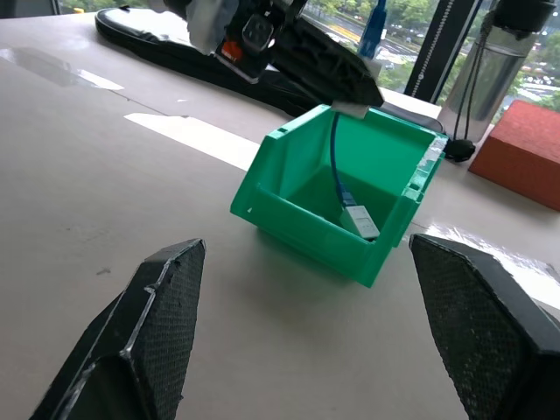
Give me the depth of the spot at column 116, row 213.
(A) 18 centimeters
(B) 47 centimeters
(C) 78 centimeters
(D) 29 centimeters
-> D
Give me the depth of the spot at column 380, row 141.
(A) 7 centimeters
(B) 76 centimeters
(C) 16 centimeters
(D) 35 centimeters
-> D
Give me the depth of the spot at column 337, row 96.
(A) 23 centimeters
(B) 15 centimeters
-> A
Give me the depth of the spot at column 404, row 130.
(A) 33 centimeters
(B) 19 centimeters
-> A
